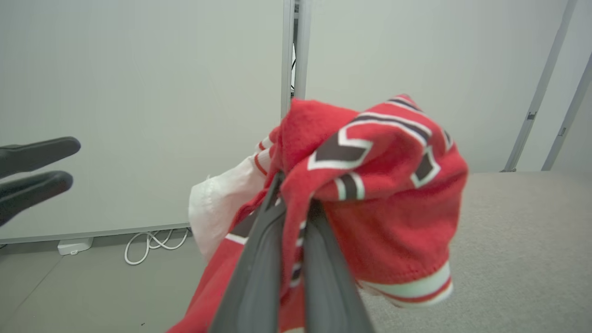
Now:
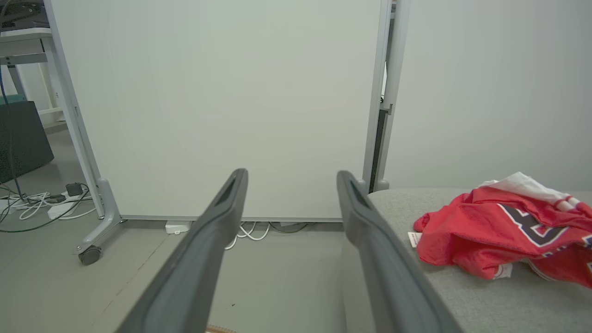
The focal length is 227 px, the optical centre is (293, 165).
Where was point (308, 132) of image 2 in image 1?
[220, 131]
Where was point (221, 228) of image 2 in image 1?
on the gripper
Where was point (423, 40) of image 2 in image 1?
[325, 42]
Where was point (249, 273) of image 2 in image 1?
[163, 286]
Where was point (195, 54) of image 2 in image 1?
[75, 42]
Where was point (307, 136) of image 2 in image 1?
[220, 134]
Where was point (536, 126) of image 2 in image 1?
hidden
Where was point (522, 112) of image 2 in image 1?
hidden
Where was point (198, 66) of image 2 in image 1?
[80, 56]
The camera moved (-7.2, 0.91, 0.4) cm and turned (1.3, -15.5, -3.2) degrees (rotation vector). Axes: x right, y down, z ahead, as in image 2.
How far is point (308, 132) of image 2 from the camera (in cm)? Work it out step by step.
Match in image 1: (220, 131)
Lens distortion: small
Corrected for the turn = (220, 131) rotated by (-1.3, 15.5, 3.2) degrees = (286, 136)
Shift in x = 286 - 308 = -22 px
Pixels from centre = 286 - 293 = -7 px
Depth = (focal length * move right - pixels from centre * move ahead) / shift = (227 * (-7.2) - (-7) * 0.4) / (-22) = (-1634.4 - (-2.8)) / (-22) = -1631.6 / (-22) = 74.2 cm
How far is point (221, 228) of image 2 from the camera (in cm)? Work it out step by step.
Match in image 1: it moves with the camera, so can't triangulate
Depth ≈ 8.0 cm
